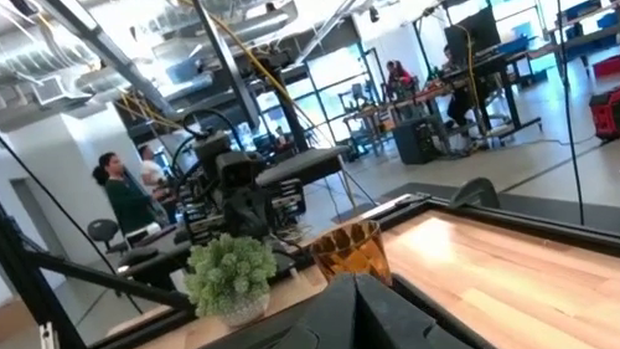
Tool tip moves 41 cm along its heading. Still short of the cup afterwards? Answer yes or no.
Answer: No.
